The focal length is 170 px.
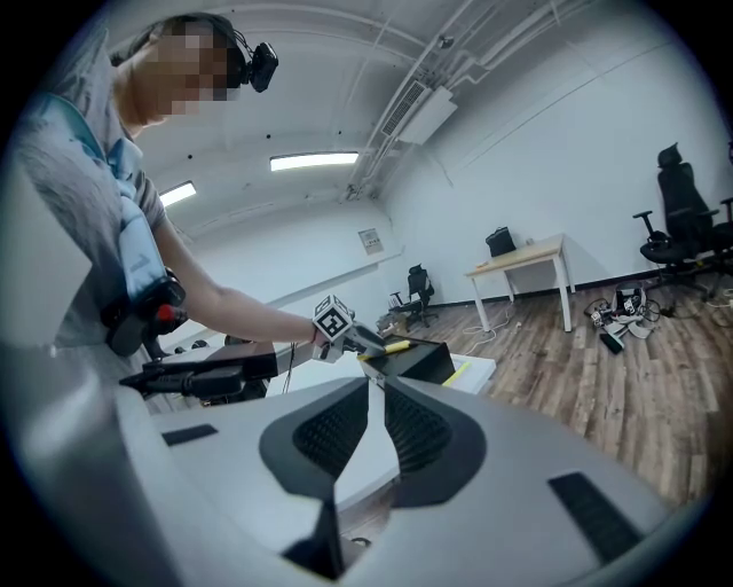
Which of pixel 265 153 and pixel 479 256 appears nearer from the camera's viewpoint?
pixel 265 153

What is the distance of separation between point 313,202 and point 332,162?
1.338 metres

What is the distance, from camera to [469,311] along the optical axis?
103.39 inches

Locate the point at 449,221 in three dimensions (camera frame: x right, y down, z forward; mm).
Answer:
(1278, -1160, 2650)

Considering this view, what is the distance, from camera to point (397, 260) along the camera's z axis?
3852 millimetres

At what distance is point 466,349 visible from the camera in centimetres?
166.1

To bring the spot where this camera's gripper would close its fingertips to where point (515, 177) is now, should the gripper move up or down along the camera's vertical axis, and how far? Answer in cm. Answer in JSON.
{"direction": "up", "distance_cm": 147.1}

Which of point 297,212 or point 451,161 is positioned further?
point 297,212

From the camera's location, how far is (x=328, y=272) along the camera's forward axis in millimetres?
3156

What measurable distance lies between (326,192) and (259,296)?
87.64 inches

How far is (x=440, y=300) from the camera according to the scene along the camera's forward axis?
11.429 ft

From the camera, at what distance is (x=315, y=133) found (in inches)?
74.39

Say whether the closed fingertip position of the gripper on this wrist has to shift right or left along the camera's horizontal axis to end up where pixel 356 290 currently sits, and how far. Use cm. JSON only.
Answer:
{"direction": "left", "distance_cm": 31.2}

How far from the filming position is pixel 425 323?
9.213 ft

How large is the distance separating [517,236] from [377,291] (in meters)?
2.601

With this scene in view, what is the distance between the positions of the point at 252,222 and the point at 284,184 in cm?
91.1

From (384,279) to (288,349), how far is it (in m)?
2.284

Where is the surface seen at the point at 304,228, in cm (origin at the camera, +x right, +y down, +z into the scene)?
(-130.8, -118.5, 305.4)

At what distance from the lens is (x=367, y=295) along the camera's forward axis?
136.24 inches

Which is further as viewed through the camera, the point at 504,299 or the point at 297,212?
the point at 297,212

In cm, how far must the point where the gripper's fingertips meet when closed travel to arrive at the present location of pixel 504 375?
150.9

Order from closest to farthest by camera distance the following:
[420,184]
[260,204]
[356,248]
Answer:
1. [260,204]
2. [420,184]
3. [356,248]

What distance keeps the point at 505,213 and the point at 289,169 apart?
10.708 ft

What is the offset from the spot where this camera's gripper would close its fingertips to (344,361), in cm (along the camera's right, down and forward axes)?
(-12.5, 26.9, 64.6)

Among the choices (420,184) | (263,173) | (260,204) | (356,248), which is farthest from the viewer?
(356,248)

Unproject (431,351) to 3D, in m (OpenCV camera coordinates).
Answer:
(0.116, 0.121, 0.327)

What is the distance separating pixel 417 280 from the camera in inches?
125.42
